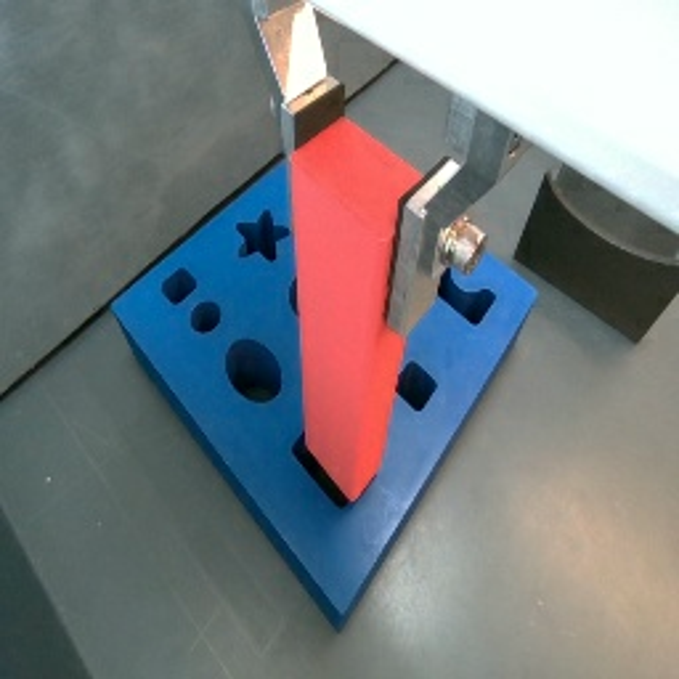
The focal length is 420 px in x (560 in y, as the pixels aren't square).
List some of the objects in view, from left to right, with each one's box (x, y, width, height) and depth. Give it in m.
1. blue shape sorter board: [114, 162, 422, 467]; 0.324 m
2. black curved block: [515, 175, 164, 167]; 0.345 m

